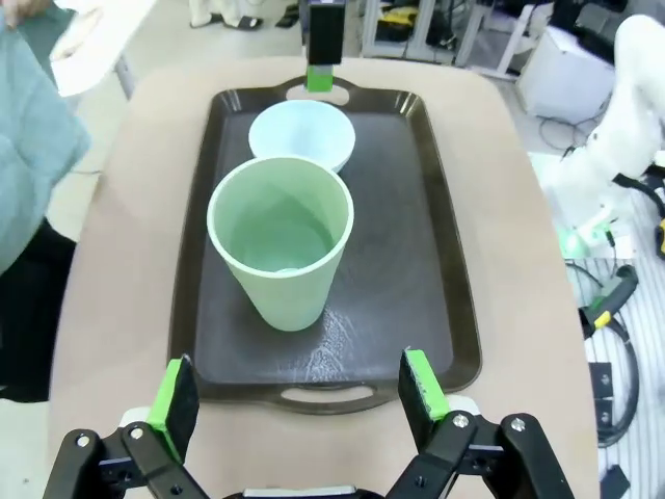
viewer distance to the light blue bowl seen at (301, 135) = 40.8 centimetres
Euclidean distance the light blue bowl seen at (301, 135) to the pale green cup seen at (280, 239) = 15.1 centimetres
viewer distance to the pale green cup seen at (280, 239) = 32.0 centimetres
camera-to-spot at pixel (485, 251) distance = 41.0 centimetres
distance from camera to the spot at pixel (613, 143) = 44.0 centimetres
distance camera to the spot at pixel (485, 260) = 40.5 centimetres
